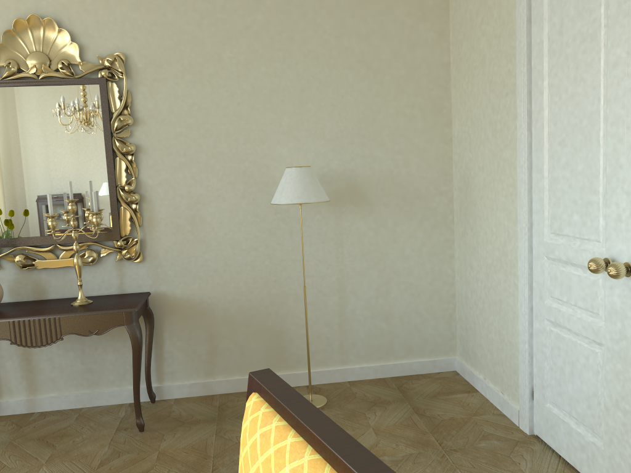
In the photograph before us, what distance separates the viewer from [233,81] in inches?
143

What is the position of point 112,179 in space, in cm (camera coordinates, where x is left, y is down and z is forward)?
(132, -37, 355)

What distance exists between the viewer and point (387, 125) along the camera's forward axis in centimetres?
381

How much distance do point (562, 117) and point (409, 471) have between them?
187 centimetres

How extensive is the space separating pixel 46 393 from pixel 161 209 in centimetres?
147

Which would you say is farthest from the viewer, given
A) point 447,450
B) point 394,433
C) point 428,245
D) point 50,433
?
point 428,245

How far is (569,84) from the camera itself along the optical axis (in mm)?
2502

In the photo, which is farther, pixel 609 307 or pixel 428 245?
pixel 428 245

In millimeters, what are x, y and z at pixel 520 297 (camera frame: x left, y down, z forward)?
(-1132, 339, 3019)

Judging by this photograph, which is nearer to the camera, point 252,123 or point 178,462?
point 178,462

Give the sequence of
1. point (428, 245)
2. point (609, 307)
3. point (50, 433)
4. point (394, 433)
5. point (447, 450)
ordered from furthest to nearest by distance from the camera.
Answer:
point (428, 245), point (50, 433), point (394, 433), point (447, 450), point (609, 307)

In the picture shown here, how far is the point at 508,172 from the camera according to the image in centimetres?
310

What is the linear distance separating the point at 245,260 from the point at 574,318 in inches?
82.5

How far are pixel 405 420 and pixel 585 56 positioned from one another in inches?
86.2

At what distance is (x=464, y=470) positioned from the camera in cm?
271

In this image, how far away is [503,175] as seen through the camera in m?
3.17

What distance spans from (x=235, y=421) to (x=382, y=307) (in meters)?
1.29

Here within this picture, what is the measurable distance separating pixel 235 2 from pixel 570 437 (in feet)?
10.6

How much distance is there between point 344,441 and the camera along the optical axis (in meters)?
0.84

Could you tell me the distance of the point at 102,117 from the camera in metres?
3.50

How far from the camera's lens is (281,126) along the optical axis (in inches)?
146

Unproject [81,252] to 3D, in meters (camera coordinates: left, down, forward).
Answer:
(1.56, 0.11, 3.63)

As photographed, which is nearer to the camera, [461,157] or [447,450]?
[447,450]
